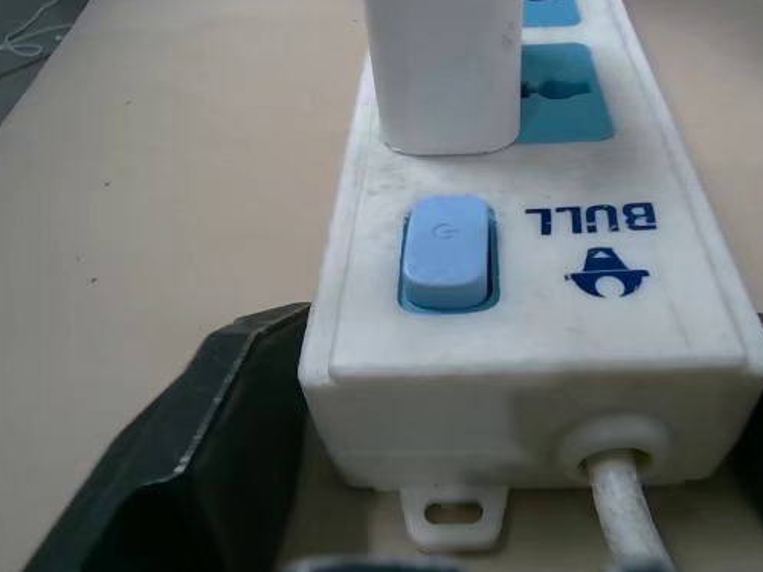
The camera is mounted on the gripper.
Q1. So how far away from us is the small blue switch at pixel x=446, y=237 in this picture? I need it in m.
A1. roughly 0.079 m

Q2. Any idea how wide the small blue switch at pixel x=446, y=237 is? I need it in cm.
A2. roughly 1.1 cm

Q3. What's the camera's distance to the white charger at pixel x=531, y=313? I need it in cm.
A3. roughly 7.5 cm

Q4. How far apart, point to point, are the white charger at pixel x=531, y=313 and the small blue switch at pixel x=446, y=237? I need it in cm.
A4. roughly 1.5 cm

